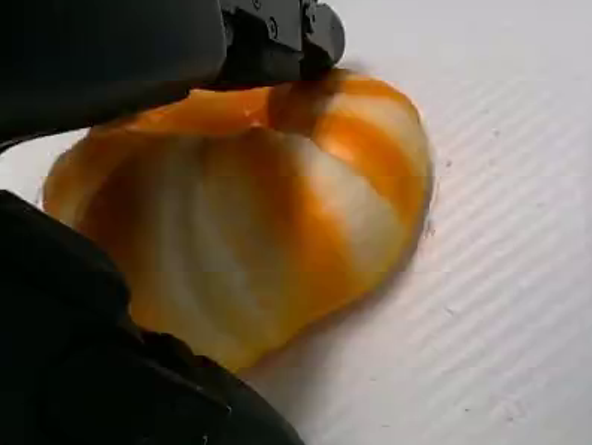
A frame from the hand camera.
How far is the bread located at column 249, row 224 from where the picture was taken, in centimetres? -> 13.7 cm
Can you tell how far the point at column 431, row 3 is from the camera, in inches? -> 8.1 in
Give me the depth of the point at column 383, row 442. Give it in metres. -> 0.139 m
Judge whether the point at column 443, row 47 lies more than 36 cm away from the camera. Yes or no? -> No
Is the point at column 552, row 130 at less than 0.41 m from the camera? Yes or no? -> Yes
